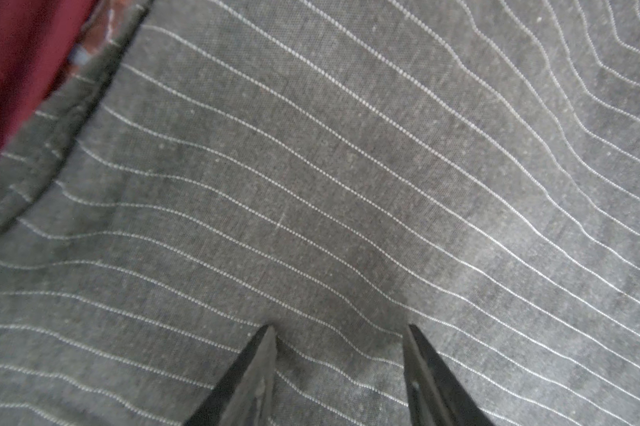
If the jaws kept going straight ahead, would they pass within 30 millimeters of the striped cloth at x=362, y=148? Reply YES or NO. NO
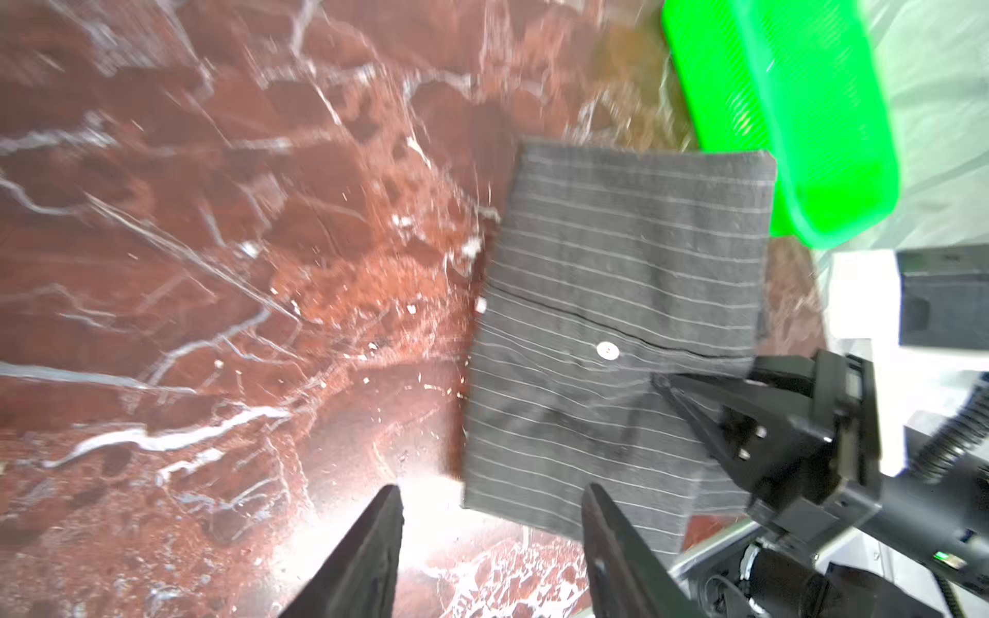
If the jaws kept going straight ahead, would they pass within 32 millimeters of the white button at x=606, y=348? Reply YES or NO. NO
